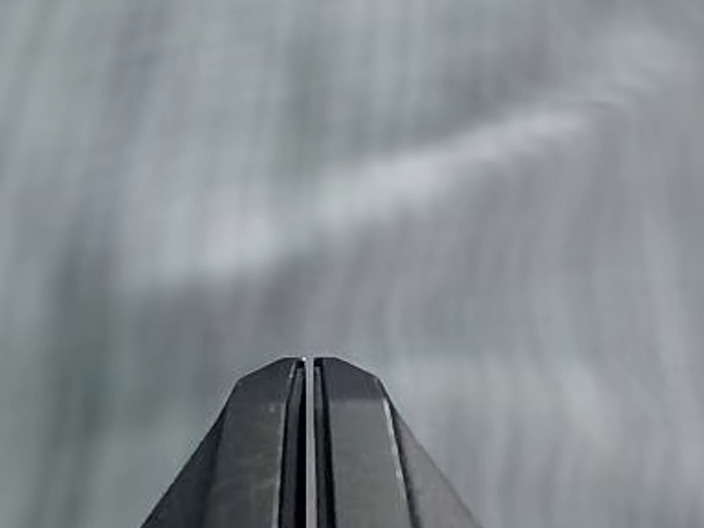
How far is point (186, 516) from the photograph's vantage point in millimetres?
59

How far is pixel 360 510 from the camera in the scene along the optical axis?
5.9cm

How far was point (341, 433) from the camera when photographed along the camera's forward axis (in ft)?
0.225

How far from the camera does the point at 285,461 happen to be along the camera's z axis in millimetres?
66

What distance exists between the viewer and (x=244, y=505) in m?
0.060

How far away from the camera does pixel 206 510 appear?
5.9cm

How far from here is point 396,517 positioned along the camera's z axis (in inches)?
2.33
